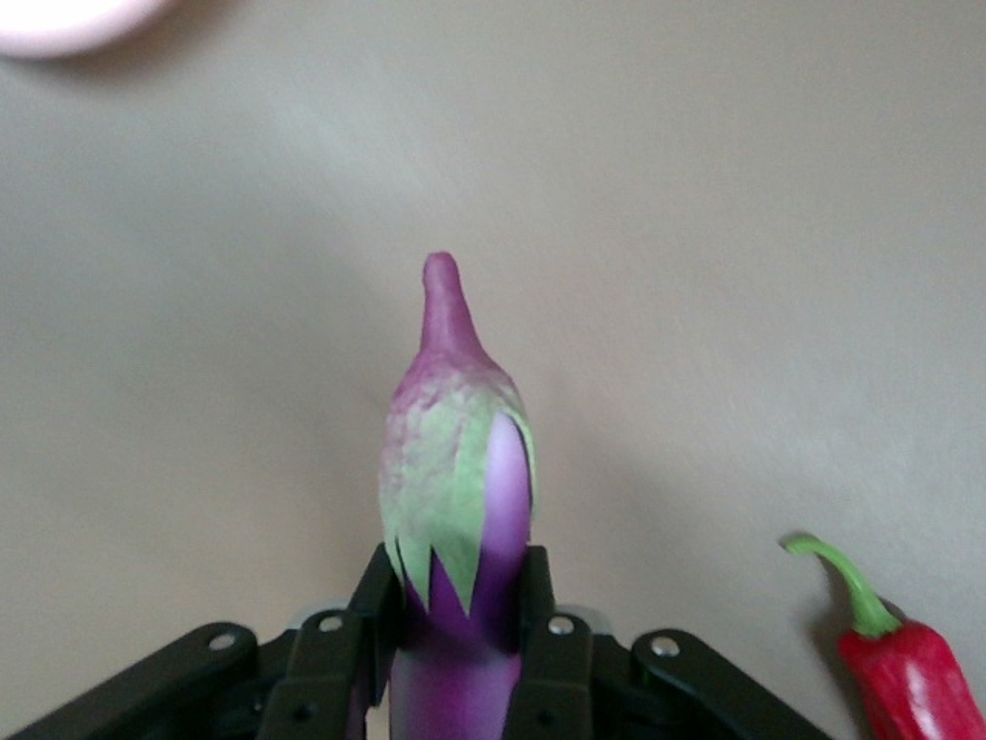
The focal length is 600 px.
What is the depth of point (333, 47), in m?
0.276
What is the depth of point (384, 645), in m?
0.133
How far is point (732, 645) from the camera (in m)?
0.277
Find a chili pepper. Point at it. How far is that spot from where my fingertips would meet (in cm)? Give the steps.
Where the fingertips would meet: at (460, 602), depth ≈ 16.4 cm
Chili pepper: at (905, 669), depth ≈ 24.4 cm
Ahead = object depth − fingertip depth = 24.4 − 16.4 = 8.0 cm
Right of the fingertips ≈ 17.8 cm
Down from the fingertips ≈ 5.9 cm
Total distance = √(ahead² + right² + down²) = √(8.0² + 17.8² + 5.9²) = 20.4 cm
